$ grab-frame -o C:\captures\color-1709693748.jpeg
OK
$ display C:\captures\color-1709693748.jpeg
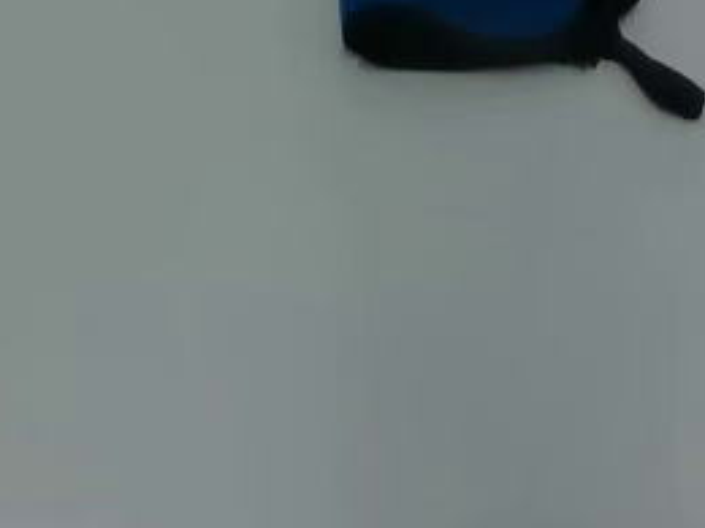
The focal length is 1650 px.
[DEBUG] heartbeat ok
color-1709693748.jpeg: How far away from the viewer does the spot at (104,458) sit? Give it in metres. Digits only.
0.502
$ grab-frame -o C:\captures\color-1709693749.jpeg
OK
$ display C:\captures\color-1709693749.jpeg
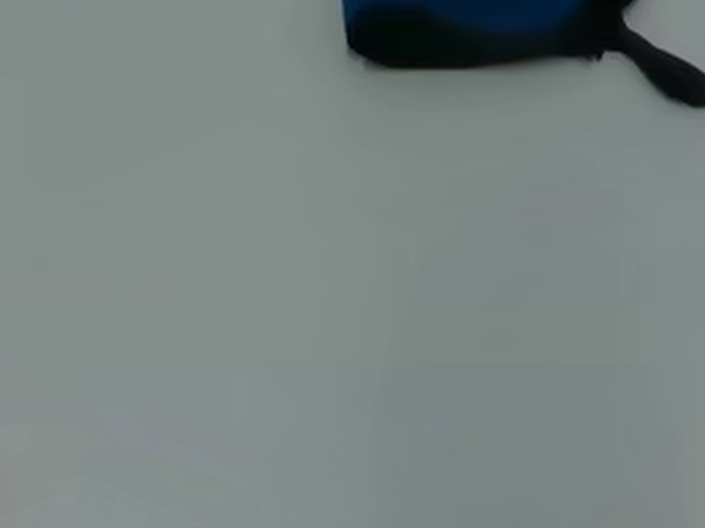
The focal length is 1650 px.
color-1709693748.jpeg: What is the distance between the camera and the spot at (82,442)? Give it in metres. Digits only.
0.505
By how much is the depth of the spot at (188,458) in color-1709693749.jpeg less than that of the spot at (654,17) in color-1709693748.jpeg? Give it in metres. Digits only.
0.098
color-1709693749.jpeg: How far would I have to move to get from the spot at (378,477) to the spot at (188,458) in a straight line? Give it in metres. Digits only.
0.058
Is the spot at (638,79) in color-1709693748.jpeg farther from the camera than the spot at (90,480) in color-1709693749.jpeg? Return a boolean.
true
